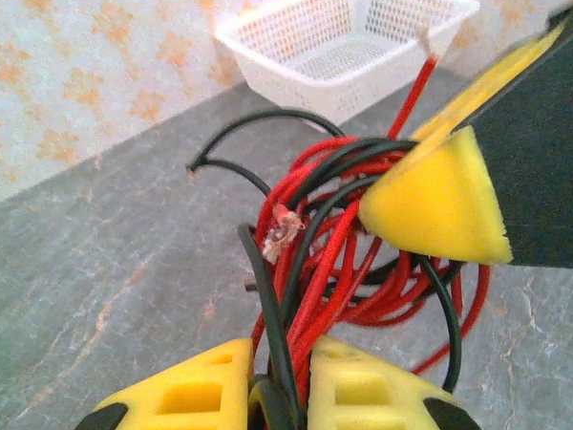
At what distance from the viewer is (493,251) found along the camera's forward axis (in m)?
0.090

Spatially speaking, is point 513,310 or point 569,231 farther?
point 513,310

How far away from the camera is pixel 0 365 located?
358 mm

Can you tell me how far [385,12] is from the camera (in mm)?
693

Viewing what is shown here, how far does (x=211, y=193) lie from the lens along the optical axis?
492mm

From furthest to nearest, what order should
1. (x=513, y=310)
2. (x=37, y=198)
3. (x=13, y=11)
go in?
(x=37, y=198)
(x=13, y=11)
(x=513, y=310)

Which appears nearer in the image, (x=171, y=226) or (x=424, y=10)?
(x=171, y=226)

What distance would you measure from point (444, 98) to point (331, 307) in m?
0.587

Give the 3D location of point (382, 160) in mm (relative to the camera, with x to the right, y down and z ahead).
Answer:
(29, -16, 113)

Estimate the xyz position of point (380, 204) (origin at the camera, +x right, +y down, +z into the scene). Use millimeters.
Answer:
(26, -3, 105)

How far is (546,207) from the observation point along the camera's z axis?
8.4 cm

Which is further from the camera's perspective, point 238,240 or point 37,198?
point 37,198

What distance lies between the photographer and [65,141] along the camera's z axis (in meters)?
0.532

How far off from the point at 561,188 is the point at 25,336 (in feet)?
1.506

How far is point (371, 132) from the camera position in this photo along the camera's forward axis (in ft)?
1.803

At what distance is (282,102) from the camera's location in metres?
0.577

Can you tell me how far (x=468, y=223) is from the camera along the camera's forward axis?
9.0cm

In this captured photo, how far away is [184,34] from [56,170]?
27.8cm

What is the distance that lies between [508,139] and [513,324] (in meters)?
0.332

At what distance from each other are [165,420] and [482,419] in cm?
32.5

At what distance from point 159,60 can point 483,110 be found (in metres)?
0.571

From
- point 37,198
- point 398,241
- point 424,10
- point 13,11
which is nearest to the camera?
point 398,241

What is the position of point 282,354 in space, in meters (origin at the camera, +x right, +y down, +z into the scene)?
(-0.001, 0.028, 0.076)
